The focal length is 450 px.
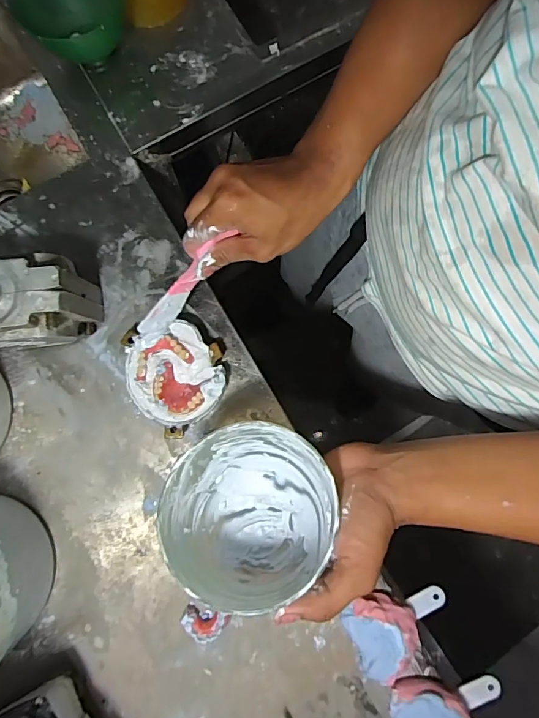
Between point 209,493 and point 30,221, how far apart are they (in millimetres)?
357

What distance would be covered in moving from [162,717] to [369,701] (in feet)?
0.643

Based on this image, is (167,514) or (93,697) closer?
(167,514)

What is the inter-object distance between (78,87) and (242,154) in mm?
555

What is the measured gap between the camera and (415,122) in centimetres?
33.6

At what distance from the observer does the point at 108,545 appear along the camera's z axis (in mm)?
473

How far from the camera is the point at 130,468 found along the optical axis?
477 millimetres

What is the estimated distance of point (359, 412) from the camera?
133.1 centimetres

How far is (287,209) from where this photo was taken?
1.110ft

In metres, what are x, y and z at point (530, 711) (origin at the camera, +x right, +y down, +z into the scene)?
(0.645, 0.862, 1.230)

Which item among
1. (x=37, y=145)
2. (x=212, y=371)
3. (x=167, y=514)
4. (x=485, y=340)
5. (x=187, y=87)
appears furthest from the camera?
(x=37, y=145)

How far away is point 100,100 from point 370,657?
65.2cm

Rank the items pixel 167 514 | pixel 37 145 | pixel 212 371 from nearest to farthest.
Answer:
pixel 167 514, pixel 212 371, pixel 37 145

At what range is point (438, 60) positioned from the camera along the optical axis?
1.071ft

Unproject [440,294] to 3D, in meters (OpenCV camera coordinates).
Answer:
(0.123, -0.048, 0.321)

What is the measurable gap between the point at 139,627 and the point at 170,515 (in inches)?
7.33

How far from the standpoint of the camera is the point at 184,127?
50.6cm

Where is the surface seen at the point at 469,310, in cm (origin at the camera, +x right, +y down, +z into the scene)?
(13.7, -3.5, 30.8)

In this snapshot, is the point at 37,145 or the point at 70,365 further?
the point at 37,145

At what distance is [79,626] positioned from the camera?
466mm

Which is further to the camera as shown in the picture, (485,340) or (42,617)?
(42,617)

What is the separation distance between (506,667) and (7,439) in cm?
137.1

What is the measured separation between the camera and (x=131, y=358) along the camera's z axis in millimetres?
458
